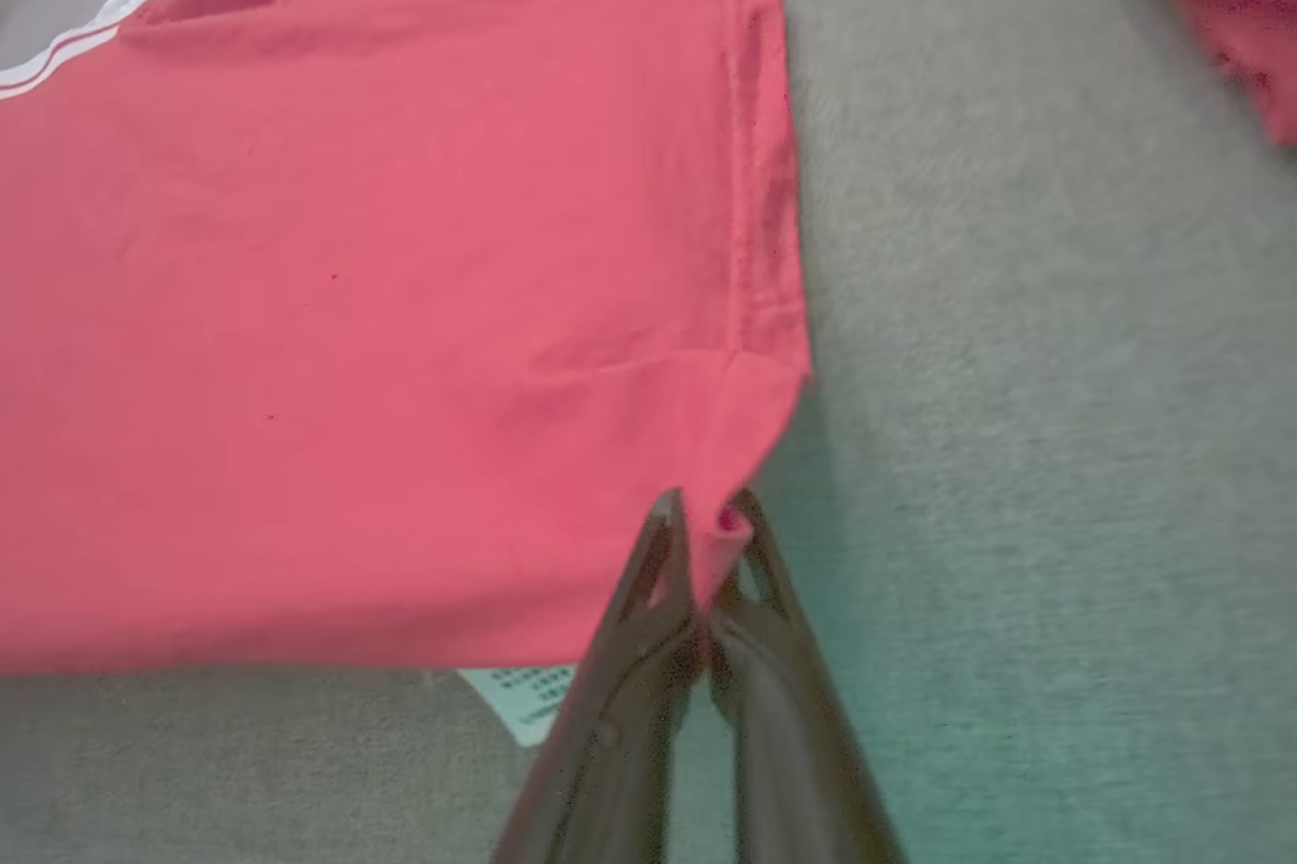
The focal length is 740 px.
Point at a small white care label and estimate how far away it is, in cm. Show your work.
Pixel: (523, 693)
Endpoints: (516, 667), (519, 744)
Size in pixels = sqrt((519 - 516)^2 + (744 - 667)^2) = 77 px
Real size ≈ 1.5 cm
Distance = focal length * real size / size in pixels = 740 * 1.5 / 77 = 14.4 cm
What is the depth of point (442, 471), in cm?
17.7
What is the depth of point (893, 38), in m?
0.199
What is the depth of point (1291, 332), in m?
0.143
